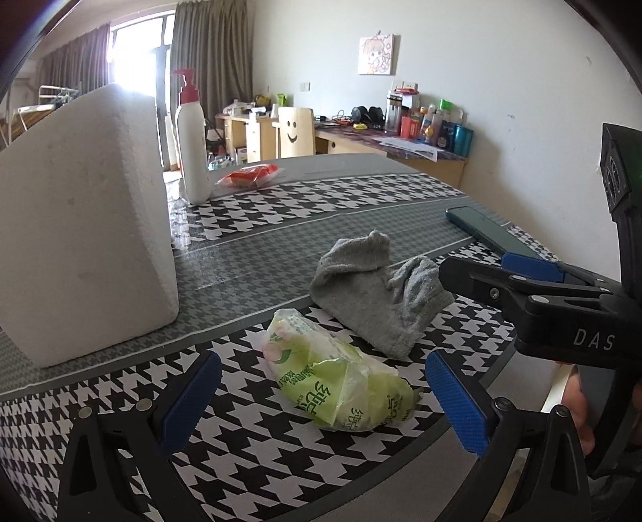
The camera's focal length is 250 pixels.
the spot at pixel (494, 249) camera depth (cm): 26.0
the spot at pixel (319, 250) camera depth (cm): 23.4
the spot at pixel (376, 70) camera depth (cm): 108.1
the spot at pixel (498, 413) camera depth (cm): 5.6
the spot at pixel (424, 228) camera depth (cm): 28.6
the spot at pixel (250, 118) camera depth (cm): 153.7
